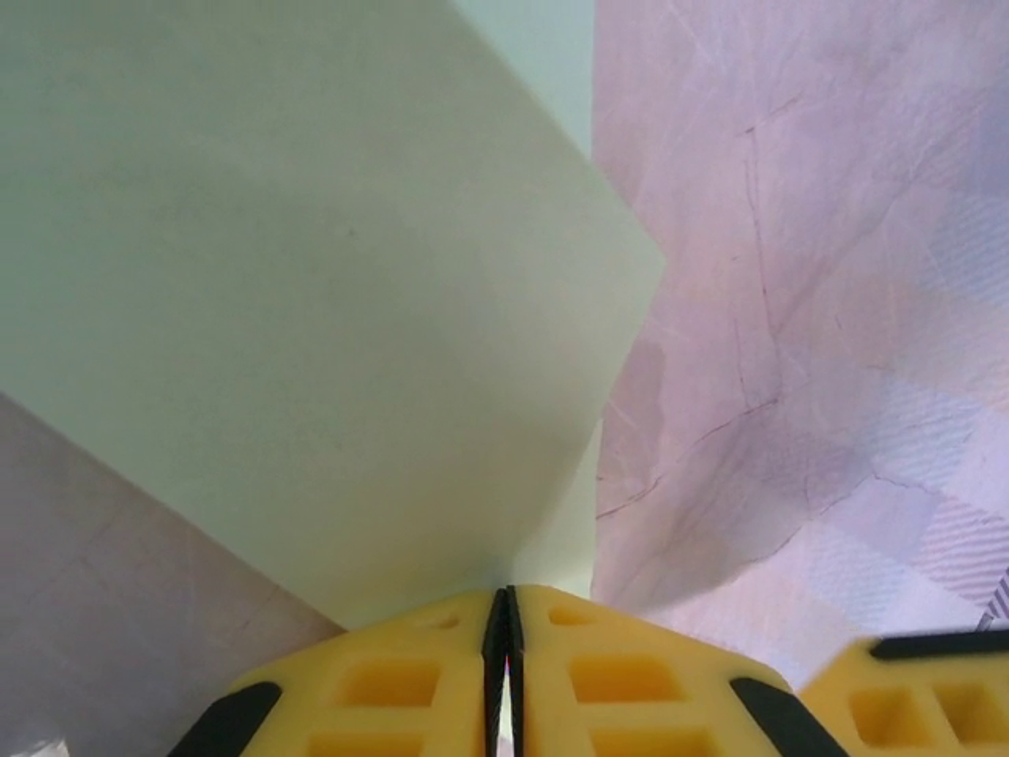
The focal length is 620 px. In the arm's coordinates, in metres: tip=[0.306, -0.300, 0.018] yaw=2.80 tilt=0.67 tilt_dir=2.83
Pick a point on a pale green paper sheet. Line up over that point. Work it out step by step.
Pale green paper sheet: at (323, 287)
Spot straight below the gripper: (495, 609)
Gap right in the picture ~ -0.021 m
Gap up in the picture ~ 0.054 m
Picture right, in the arm's axes = (cos(yaw), sin(yaw)) = (cos(2.80), sin(2.80)) = (-0.942, 0.335)
Picture up, in the arm's axes = (-sin(yaw), cos(yaw)) = (-0.335, -0.942)
Move = gap right * picture right + gap up * picture up = -0.021 * (-0.942, 0.335) + 0.054 * (-0.335, -0.942) = (0.002, -0.058) m
Target = tip + move = (0.306, -0.300) + (0.002, -0.058) = (0.308, -0.358) m
Distance to move = sqrt(0.002**2 + (-0.058)**2) = 0.058 m
Lined up before the move (within 0.02 m)? 0.058 >= 0.02, so no
